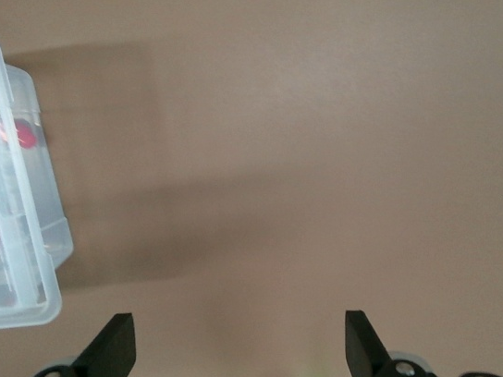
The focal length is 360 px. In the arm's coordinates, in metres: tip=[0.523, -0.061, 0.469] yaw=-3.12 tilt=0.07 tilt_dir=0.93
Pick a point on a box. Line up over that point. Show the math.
Box: pixel (21, 280)
Where the gripper would land: (267, 176)
Error right in the image ≈ -0.325 m
Error up in the image ≈ -0.112 m
Image right, in the arm's axes = (cos(yaw), sin(yaw)) = (cos(-3.12), sin(-3.12)) = (-1.000, -0.022)
Image up, in the arm's axes = (-sin(yaw), cos(yaw)) = (0.022, -1.000)
Move = error right × image right + error up × image up = -0.325 × (-1.000, -0.022) + (-0.112) × (0.022, -1.000) = (0.323, 0.119) m
New position = tip + move = (0.523, -0.061) + (0.323, 0.119) = (0.846, 0.058) m
Length of the move = √(0.323² + 0.119²) = 0.344 m
Lined up before the move (within 0.02 m)? 0.344 ≥ 0.02, so no
